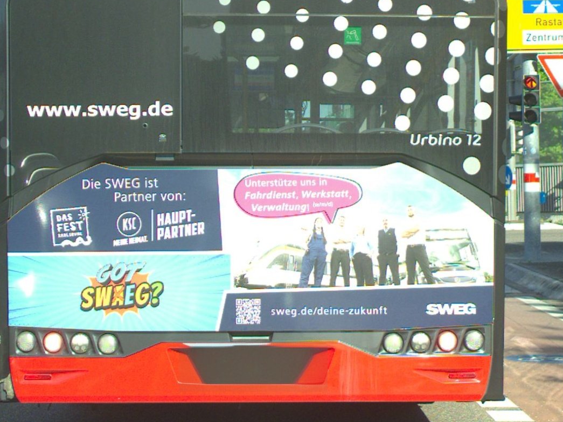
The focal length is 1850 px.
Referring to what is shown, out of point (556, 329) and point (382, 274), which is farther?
point (556, 329)

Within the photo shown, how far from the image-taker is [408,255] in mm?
9027

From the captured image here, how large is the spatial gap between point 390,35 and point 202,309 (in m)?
1.63

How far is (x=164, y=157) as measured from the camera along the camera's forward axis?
9031 millimetres

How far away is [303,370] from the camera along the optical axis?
916cm

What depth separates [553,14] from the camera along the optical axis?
1205 inches

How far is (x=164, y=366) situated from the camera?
29.8 feet

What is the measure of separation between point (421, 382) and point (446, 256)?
63 cm

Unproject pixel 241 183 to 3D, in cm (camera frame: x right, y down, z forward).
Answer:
(-20, -13, 906)

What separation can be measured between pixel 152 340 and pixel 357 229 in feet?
3.75

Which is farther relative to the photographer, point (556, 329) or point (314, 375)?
point (556, 329)

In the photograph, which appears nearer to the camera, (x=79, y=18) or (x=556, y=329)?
(x=79, y=18)

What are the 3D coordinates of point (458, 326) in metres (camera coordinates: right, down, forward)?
(0.87, 0.56, 9.08)

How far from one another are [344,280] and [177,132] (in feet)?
3.57

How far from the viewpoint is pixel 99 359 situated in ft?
29.9

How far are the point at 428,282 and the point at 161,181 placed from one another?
4.60ft

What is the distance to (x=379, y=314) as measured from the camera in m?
9.08

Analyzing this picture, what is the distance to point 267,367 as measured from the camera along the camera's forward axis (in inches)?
363

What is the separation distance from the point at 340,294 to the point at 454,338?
610mm

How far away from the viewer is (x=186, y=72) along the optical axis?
9042 millimetres

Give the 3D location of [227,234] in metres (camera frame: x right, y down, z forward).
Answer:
(-0.26, 0.11, 9.05)
